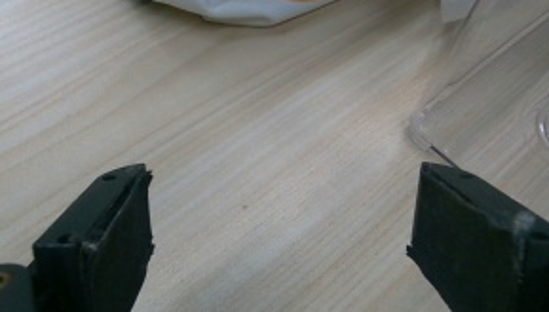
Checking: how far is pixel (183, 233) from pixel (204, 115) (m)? Roughly 0.050 m in a straight line.
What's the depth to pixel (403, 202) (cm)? I'd say 15.0 cm.
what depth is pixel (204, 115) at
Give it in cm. About 16.4 cm.
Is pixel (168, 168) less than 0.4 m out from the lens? yes
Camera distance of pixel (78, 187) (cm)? Somewhere near 14.3 cm.
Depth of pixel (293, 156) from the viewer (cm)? Somewhere near 15.6 cm.
